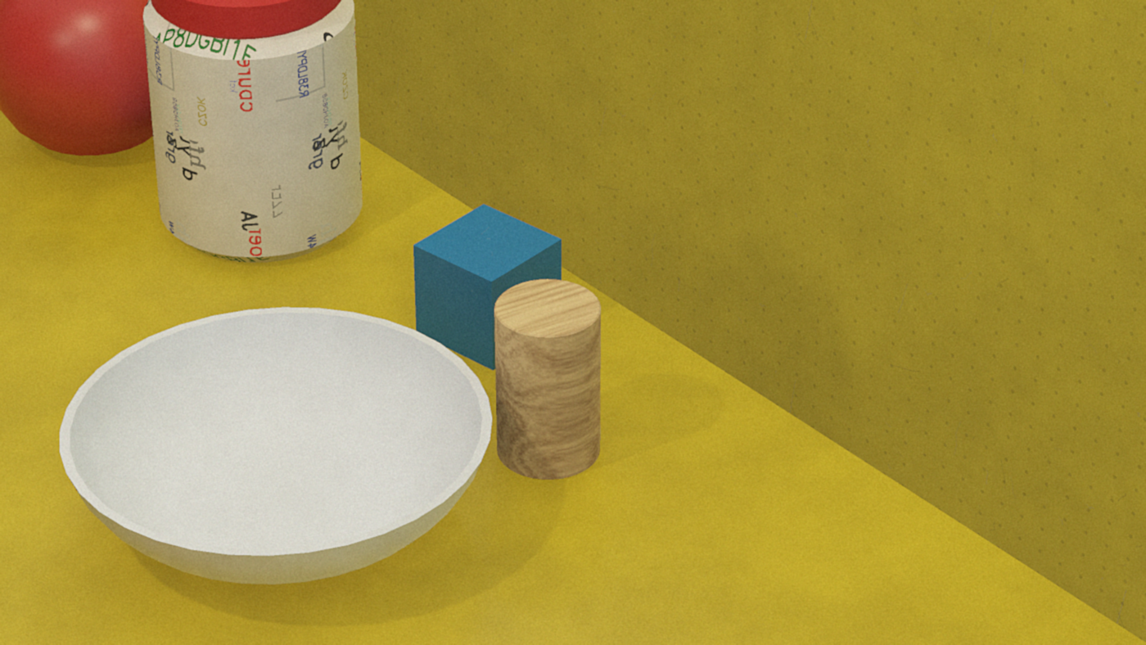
What's the distance to the block seen at <476, 277> from the camera position in centimeters? Use a full sentence. Answer: The block seen at <476, 277> is at a depth of 99.4 centimetres.
The bowl seen at <276, 443> is how far from the cylinder seen at <548, 378> in centimeters? Use a full sentence. Answer: Measured point to point, the cylinder seen at <548, 378> and the bowl seen at <276, 443> are 9.3 centimetres apart.
From this vantage point, how far off is the cylinder seen at <548, 378> in centimeters? Use a full sentence. Answer: The cylinder seen at <548, 378> has a depth from the camera of 93.7 centimetres.
The bowl seen at <276, 443> or the spot at pixel <476, 196>, farther from camera? Use a full sentence. Answer: Of the bowl seen at <276, 443> and the spot at pixel <476, 196>, the camera is farther from the spot at pixel <476, 196>.
Judge whether the spot at pixel <342, 169> lies more than 47 centimetres away from the camera. Return a boolean. Answer: true
